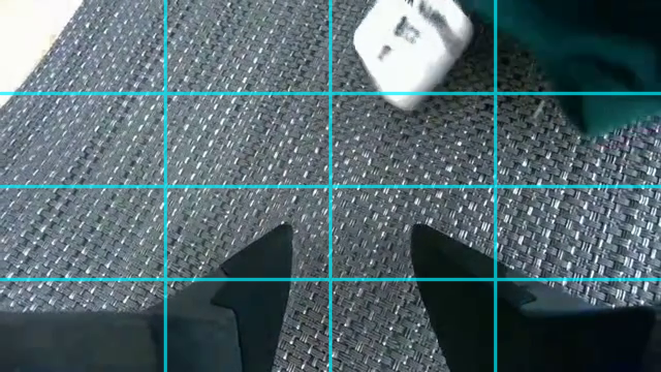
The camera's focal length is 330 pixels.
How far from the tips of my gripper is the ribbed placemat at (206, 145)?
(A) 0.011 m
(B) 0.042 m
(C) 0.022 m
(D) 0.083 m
D
